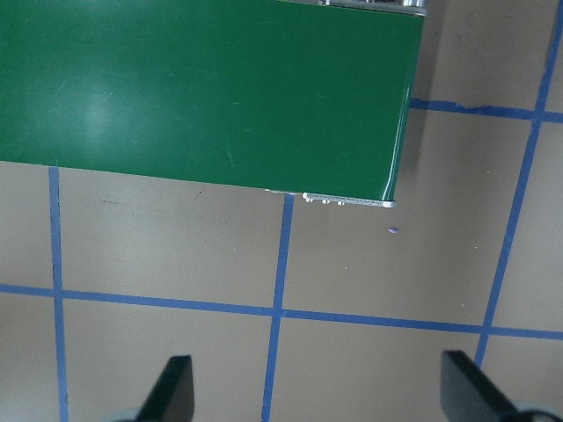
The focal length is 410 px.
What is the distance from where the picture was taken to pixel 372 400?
48.7cm

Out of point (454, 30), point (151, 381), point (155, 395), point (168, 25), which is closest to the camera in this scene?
point (155, 395)

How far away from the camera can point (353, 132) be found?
338 mm

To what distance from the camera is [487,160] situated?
414 millimetres

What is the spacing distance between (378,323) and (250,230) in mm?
180

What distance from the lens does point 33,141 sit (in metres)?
0.340

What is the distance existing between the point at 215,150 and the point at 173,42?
0.296 ft

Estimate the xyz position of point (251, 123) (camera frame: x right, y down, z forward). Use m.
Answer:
(-0.028, -0.072, 0.337)

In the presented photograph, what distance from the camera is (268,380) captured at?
0.479 metres

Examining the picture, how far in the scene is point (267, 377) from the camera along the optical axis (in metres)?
0.478

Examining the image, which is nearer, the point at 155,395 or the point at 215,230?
the point at 155,395

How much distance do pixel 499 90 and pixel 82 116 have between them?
0.383 meters

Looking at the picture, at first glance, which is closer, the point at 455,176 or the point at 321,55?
the point at 321,55

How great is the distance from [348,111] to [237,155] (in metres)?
0.099

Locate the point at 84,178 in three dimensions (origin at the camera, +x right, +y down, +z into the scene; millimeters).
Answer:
(-205, -33, 417)

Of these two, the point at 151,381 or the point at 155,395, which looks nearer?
the point at 155,395

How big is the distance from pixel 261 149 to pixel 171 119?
0.079 metres

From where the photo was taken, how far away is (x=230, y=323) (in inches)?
18.11

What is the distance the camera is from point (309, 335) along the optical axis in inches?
18.28

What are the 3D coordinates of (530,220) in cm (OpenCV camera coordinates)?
(25.9, 1.0, 43.0)

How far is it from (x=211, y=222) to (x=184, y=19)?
0.197m

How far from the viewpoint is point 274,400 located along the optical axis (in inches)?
19.15

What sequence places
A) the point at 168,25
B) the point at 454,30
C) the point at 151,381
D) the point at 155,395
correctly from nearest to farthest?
the point at 155,395 < the point at 168,25 < the point at 454,30 < the point at 151,381
